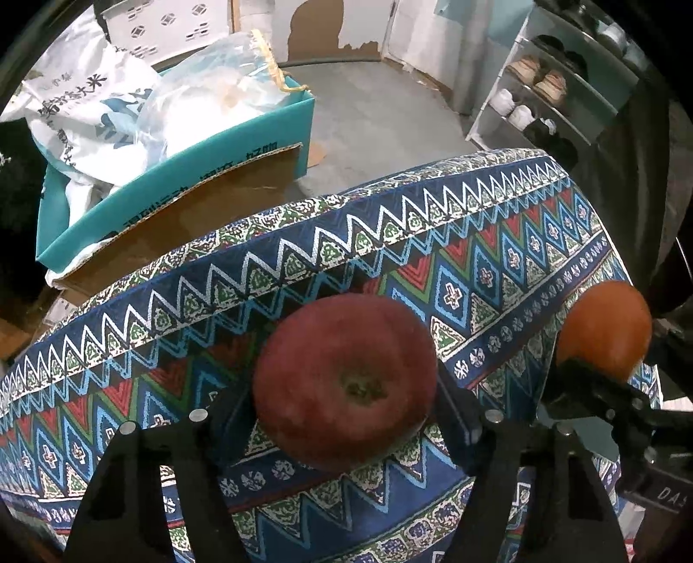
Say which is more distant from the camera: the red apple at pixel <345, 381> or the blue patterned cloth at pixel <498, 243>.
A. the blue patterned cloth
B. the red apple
A.
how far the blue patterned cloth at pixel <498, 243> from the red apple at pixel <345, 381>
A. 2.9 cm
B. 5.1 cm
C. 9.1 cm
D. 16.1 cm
D.
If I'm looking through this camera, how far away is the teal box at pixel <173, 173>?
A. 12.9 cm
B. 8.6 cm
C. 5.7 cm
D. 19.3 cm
D.
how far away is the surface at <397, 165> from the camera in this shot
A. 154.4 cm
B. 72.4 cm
B.
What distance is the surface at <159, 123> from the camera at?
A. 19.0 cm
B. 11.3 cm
A.
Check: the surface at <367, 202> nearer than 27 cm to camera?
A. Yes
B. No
A.
